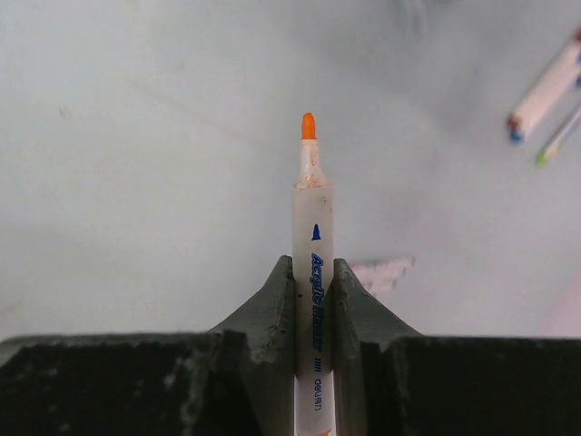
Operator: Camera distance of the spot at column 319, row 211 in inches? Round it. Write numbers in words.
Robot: Four inches
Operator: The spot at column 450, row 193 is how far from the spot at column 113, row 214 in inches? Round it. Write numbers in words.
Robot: Eleven inches
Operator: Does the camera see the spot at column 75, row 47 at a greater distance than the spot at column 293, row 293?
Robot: Yes
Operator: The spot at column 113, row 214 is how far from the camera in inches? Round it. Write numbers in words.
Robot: Nine inches
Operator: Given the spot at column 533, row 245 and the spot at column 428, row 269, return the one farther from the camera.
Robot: The spot at column 533, row 245
